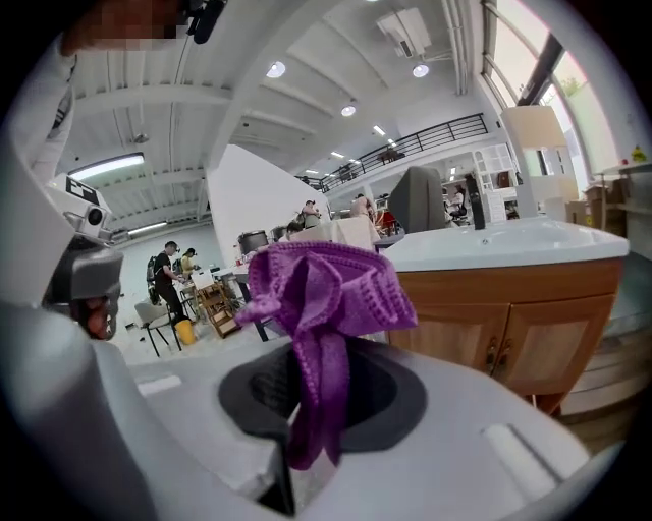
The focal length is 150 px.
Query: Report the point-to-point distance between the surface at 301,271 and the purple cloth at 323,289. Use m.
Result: 0.014 m
